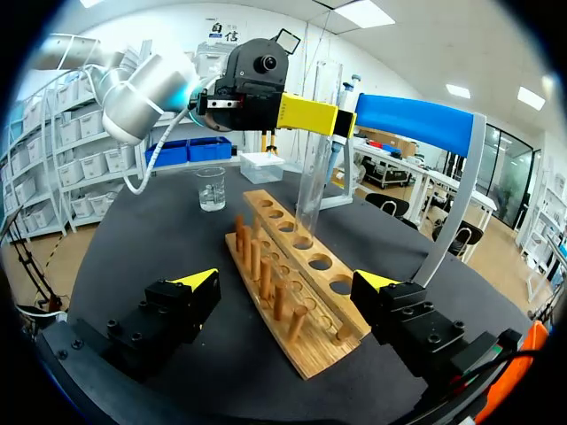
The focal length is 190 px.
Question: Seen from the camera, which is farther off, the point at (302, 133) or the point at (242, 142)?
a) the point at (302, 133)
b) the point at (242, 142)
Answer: a

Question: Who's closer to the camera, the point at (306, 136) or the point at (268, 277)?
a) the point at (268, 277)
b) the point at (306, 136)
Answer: a

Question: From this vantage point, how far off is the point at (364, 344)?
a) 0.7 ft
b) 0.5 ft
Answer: b

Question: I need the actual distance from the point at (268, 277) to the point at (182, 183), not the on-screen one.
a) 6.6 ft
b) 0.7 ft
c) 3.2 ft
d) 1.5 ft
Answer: d

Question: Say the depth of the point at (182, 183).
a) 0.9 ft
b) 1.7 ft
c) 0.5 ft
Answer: b

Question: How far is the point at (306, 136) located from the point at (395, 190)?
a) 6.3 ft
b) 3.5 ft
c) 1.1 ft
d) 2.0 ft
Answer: a

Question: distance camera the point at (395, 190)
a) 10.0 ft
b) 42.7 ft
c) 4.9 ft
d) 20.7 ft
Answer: a

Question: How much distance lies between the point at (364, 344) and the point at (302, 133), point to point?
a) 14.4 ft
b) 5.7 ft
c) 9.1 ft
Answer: c

